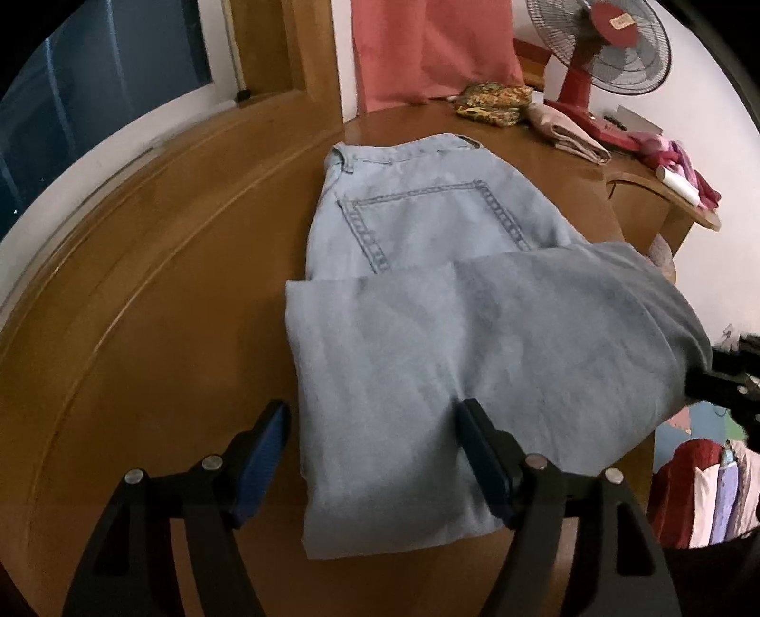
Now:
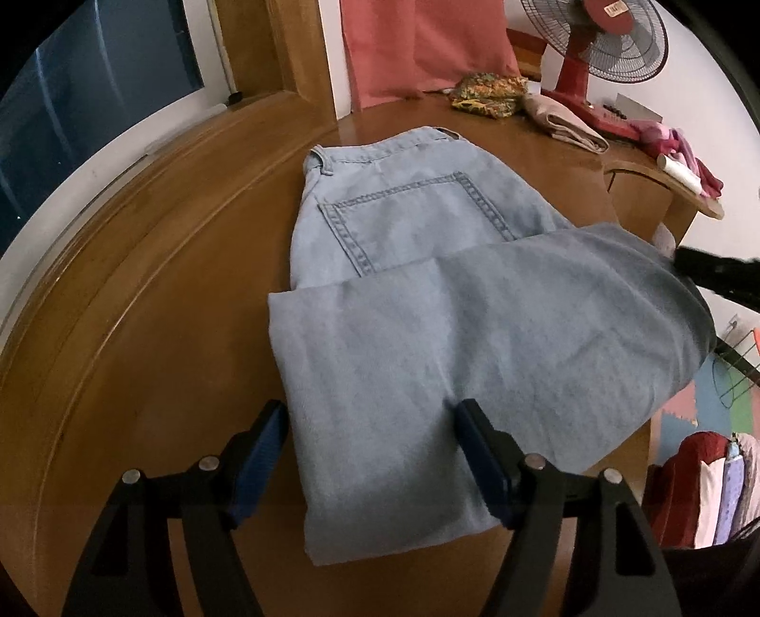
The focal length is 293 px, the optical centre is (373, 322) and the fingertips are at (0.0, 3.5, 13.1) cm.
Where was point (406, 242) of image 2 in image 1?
[423, 244]
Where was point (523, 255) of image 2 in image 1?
[538, 266]
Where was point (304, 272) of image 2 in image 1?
[320, 266]
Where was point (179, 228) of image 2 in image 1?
[184, 223]
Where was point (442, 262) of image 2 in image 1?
[459, 266]
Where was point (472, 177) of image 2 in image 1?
[492, 186]
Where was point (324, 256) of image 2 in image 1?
[341, 252]
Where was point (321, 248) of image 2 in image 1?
[338, 244]
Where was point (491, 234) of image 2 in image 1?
[507, 243]
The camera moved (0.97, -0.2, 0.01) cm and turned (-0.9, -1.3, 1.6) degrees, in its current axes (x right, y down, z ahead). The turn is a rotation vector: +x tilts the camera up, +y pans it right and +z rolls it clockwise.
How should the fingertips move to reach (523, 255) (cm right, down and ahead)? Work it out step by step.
Same point in image 1: (538, 266)
Lens distortion: too large to triangulate
Depth by eye: about 14.2 cm
Right of the camera: about 8.3 cm
Down from the camera: about -3.7 cm
Offset = (right, down, depth) - fingertips = (8.3, -3.7, 14.2) - (0.0, 3.5, 13.1) = (8.3, -7.2, 1.1) cm
Would closing now pinch that exact spot? no
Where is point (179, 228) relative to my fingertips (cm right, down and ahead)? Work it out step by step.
Same point in image 1: (184, 223)
Lens distortion: too large to triangulate
Depth by eye: about 23.0 cm
Right of the camera: about -19.0 cm
Down from the camera: about -9.3 cm
Offset = (right, down, depth) - fingertips = (-19.0, -9.3, 23.0) - (0.0, 3.5, 13.1) = (-19.0, -12.8, 9.9) cm
Would closing now pinch that exact spot? no
